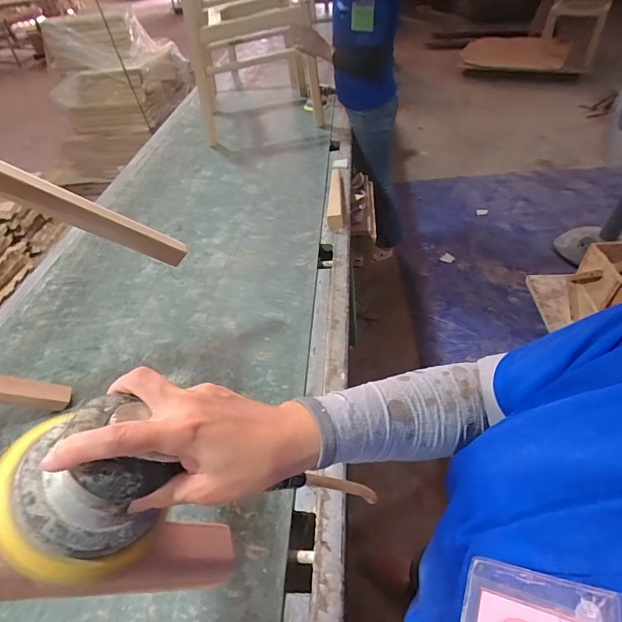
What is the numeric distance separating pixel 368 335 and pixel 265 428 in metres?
1.536

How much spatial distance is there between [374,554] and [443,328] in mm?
1034

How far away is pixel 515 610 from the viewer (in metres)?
0.182

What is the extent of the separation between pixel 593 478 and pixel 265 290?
0.862m

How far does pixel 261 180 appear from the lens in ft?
4.825

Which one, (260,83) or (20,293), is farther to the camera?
(260,83)

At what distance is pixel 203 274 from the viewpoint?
1.088 m

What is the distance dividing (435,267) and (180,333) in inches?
66.14

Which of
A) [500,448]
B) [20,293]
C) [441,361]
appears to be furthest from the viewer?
[441,361]

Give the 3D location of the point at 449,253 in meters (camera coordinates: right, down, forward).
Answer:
(0.809, -0.334, 2.279)

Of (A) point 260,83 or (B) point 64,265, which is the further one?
(A) point 260,83

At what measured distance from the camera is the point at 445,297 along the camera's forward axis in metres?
2.039

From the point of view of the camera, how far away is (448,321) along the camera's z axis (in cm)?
188.8

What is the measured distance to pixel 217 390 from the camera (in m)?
0.279

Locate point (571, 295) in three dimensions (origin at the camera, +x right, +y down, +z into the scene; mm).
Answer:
(570, -34, 853)

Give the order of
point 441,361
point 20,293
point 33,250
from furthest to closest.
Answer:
point 33,250, point 441,361, point 20,293

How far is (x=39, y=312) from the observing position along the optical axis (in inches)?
41.95

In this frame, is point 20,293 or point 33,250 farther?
point 33,250

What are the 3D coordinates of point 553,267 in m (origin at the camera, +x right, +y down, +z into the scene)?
(1.337, -0.242, 2.153)

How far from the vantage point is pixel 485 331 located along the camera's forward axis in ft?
5.881

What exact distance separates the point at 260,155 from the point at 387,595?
5.277ft

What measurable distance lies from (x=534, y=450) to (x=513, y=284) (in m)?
2.083

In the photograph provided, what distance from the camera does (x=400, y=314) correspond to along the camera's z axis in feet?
6.266
